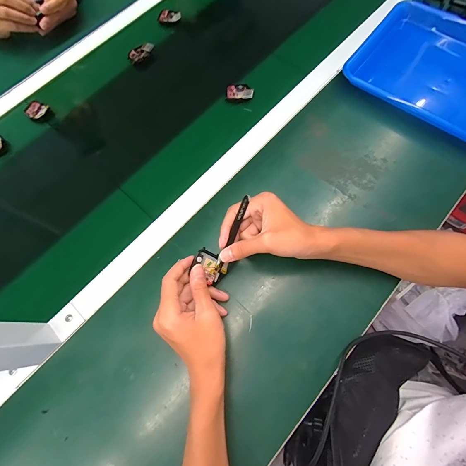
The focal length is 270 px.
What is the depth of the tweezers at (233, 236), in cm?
34.6
